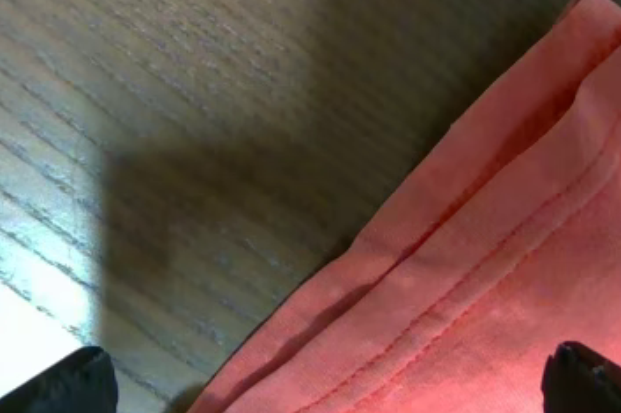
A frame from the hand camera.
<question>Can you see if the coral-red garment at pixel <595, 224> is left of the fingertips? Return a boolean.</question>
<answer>False</answer>
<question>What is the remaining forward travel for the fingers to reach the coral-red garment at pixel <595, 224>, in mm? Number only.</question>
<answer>54</answer>
